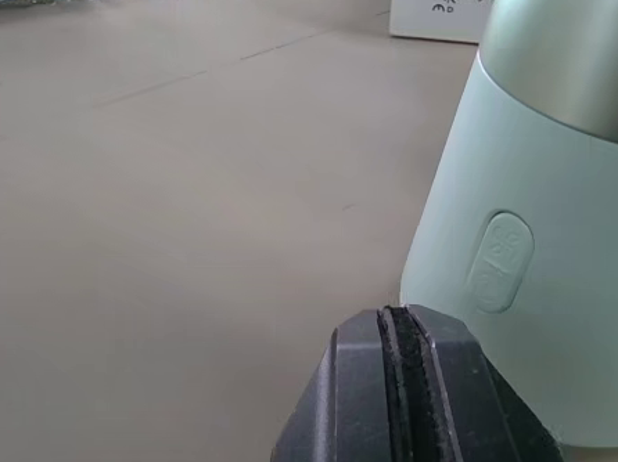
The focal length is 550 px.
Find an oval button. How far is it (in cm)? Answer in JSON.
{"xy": [500, 260], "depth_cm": 10.6}
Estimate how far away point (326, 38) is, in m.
0.298
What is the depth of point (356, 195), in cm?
18.6
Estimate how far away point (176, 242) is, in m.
0.161
